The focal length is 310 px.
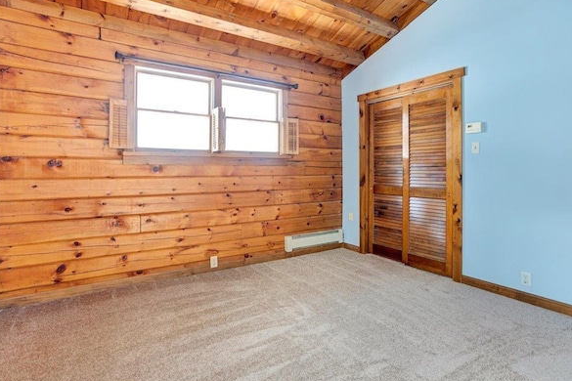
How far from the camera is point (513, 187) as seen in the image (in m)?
2.74

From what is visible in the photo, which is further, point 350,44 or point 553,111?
point 350,44

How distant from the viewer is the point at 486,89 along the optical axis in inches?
116

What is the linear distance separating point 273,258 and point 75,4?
10.6 feet

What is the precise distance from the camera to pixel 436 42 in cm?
337

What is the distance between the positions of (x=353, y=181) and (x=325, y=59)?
1.70 metres

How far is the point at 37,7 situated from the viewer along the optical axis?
2682 millimetres

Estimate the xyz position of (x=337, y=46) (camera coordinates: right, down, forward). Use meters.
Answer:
(0.65, -1.81, 3.97)

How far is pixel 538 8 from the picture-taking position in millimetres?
2587

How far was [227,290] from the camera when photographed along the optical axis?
2.97 metres

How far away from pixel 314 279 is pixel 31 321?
2364 millimetres

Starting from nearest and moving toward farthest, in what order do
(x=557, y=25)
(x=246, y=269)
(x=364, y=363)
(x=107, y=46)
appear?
(x=364, y=363) < (x=557, y=25) < (x=107, y=46) < (x=246, y=269)

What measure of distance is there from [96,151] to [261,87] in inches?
76.9

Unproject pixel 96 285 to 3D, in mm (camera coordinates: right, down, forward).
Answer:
(-1763, 888, 2945)

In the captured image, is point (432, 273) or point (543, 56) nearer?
point (543, 56)

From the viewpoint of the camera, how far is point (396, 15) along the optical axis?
12.1 feet

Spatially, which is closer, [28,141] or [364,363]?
[364,363]

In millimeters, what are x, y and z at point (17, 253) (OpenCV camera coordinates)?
(-2238, 527, 2652)

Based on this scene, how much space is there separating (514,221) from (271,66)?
3.07m

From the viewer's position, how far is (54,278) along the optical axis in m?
2.79

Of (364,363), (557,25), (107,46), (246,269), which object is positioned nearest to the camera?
(364,363)

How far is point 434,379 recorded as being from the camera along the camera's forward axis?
5.40 feet

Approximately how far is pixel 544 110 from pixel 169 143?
3408mm
